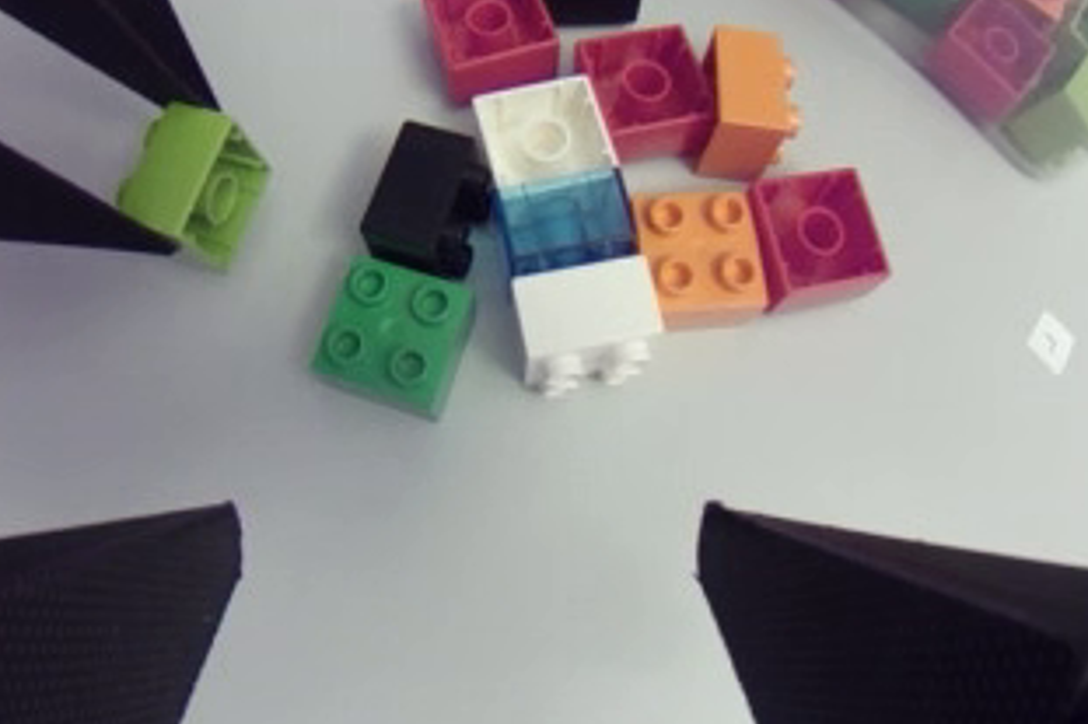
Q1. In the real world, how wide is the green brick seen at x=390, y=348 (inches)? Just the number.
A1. 1.3

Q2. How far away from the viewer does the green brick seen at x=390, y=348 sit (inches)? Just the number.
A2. 7.5

